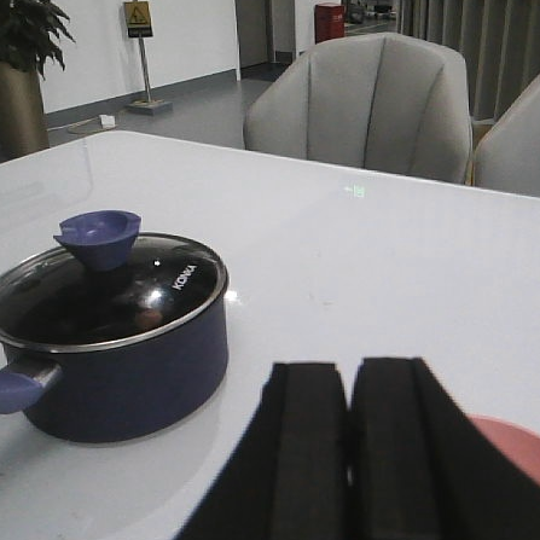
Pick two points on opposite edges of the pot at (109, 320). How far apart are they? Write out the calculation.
True span ~ 16.6 cm
Edge pixels: (77, 440), (119, 212)
Span in the image = sqrt((119 - 77)**2 + (440 - 212)**2) = 232 px
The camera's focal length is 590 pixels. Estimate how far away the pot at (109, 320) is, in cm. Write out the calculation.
Depth = focal length * true span / span in the image = 590 * 16.6 / 232 = 42.2 cm
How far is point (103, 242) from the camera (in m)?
0.412
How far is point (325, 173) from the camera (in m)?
0.953
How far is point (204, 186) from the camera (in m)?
0.902
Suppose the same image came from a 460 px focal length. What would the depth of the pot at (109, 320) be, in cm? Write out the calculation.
Depth = focal length * true span / span in the image = 460 * 16.6 / 232 = 32.9 cm
